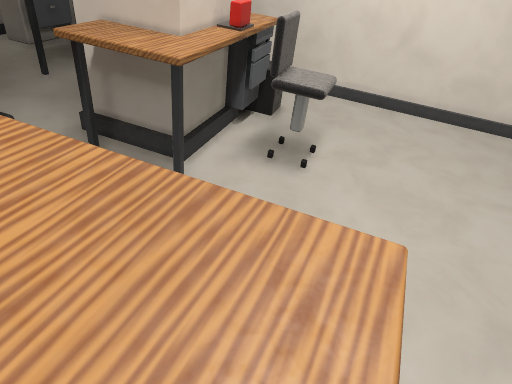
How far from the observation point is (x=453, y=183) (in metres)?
2.341

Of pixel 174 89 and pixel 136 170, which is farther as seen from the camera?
pixel 174 89

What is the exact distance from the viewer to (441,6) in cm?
285.9

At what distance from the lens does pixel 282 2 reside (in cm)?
327.5

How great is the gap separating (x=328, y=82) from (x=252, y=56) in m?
0.610

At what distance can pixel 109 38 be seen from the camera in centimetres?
168.3

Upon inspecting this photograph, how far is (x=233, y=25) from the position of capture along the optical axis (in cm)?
212.0

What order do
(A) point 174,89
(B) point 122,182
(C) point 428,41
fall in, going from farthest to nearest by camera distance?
(C) point 428,41
(A) point 174,89
(B) point 122,182

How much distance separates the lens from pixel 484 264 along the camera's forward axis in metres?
1.737

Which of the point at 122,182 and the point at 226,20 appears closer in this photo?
the point at 122,182

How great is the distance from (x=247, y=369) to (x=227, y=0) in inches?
89.77

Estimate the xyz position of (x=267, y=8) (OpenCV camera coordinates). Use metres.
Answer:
(0.106, -1.691, 3.348)

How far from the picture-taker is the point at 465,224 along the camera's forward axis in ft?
6.518

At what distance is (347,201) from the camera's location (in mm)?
2045

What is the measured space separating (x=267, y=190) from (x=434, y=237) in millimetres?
904

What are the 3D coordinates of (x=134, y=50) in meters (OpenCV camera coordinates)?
(-0.541, -0.630, 1.618)

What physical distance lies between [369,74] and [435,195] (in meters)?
1.559

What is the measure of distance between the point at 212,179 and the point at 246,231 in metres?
1.532

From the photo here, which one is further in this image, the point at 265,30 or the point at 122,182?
the point at 265,30

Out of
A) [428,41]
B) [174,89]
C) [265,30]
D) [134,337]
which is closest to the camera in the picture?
[134,337]

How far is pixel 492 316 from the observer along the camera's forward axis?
58.41 inches

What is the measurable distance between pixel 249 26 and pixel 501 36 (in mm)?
2049

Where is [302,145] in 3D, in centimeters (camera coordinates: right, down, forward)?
(32.6, -32.6, 254.8)
